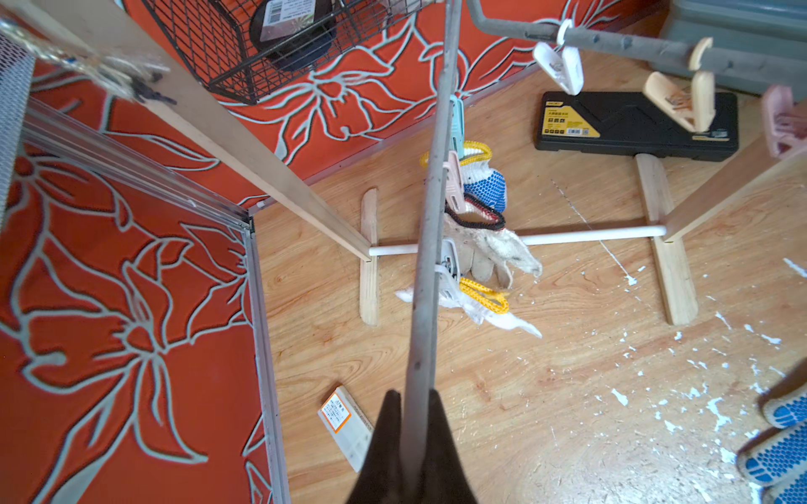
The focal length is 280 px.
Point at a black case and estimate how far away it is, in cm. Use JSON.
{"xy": [634, 128], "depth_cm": 40.3}
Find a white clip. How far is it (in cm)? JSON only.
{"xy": [567, 61], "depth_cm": 21.3}
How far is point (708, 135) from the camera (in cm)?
37.5
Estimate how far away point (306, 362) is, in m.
0.469
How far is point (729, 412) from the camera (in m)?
0.320
